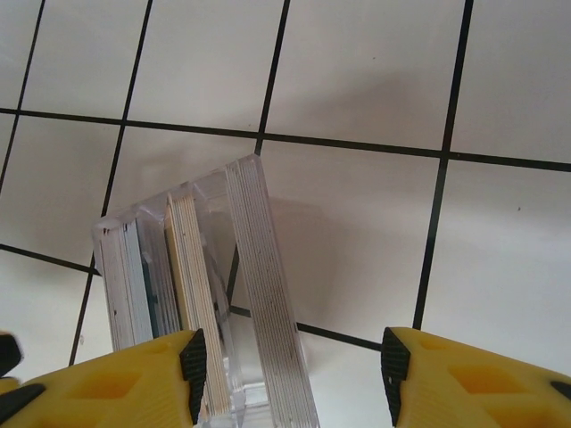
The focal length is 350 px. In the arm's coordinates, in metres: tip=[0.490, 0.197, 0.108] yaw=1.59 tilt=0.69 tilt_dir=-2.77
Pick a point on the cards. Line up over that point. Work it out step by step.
Cards: at (268, 294)
Going straight down, the gripper lands at: (341, 313)
Error right in the image: about -0.015 m
Error up in the image: about 0.013 m
Image right, in the arm's axes = (cos(yaw), sin(yaw)) = (cos(1.59), sin(1.59)) = (-0.019, 1.000)
Image up, in the arm's axes = (-sin(yaw), cos(yaw)) = (-1.000, -0.019)
Move = error right * image right + error up * image up = -0.015 * (-0.019, 1.000) + 0.013 * (-1.000, -0.019) = (-0.013, -0.015) m
Goal = tip + move = (0.490, 0.197) + (-0.013, -0.015) = (0.477, 0.182) m
Distance to move = sqrt((-0.013)^2 + (-0.015)^2) = 0.01985 m
Already lined up (within 0.02 m)? 0.01985 < 0.02, so yes
